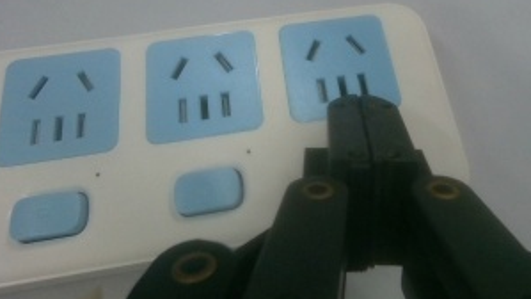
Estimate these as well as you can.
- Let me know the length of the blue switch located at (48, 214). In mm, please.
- 20 mm
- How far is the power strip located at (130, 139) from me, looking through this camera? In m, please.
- 0.112 m
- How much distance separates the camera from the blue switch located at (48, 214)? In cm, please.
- 10.2 cm
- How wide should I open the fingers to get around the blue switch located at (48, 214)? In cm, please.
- 1.1 cm
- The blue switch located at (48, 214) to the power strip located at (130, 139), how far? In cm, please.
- 2.7 cm
